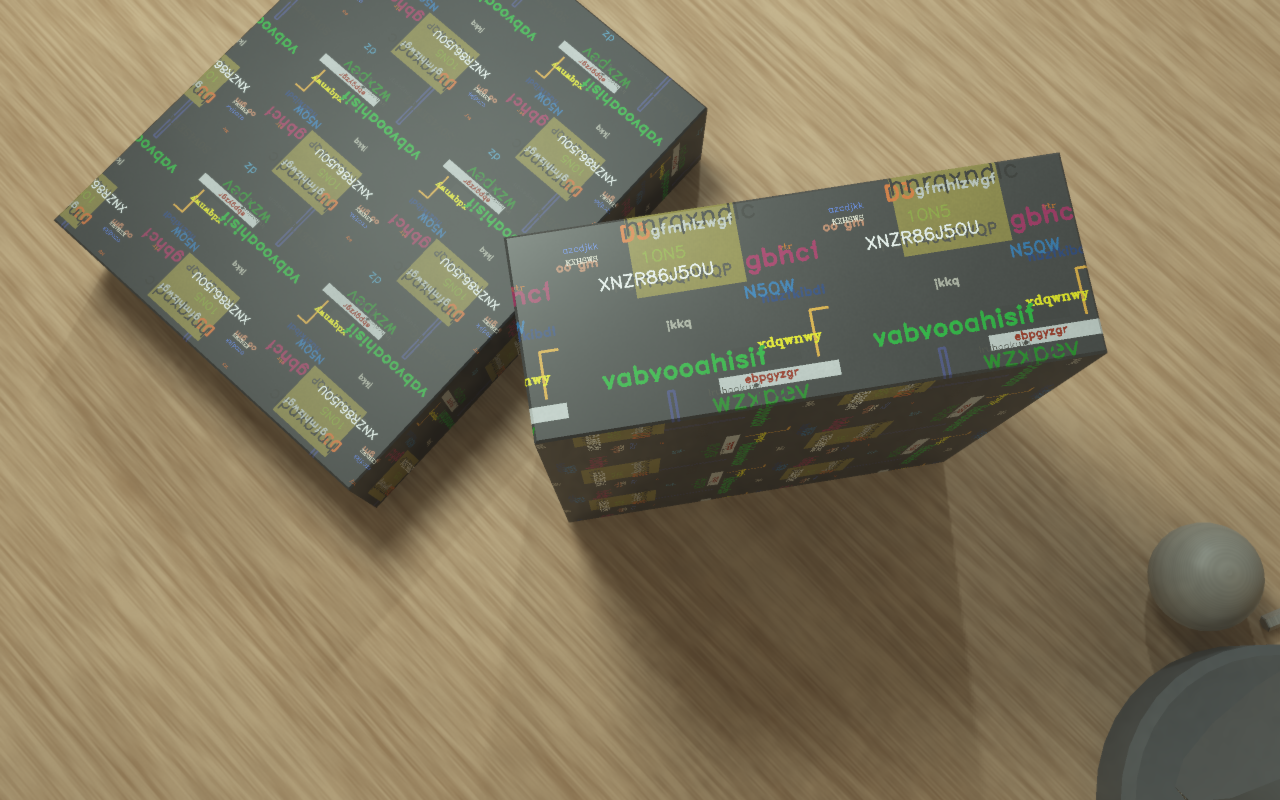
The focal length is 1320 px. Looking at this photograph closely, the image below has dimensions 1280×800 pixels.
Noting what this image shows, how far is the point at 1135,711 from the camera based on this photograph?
1.682 ft

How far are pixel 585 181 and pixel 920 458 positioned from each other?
17.3 cm

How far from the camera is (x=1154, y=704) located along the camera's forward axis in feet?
1.65

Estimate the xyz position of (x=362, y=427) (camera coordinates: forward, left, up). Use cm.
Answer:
(49.7, 10.5, -1.0)

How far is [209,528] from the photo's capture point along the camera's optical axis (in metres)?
0.55

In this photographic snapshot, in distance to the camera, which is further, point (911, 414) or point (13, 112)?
point (13, 112)

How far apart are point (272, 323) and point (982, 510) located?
0.974 feet

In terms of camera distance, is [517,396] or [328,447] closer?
[328,447]

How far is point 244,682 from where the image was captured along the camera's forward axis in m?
0.53

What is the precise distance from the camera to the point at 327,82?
52.5cm

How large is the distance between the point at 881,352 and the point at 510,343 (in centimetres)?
21.1

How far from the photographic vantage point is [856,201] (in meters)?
0.37

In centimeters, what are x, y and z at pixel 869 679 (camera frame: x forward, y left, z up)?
(53.4, -9.3, -11.3)

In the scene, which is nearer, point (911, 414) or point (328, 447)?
point (911, 414)

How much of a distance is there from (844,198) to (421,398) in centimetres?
20.0

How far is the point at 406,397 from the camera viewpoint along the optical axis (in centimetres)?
50.0

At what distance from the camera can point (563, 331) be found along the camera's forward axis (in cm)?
36.1
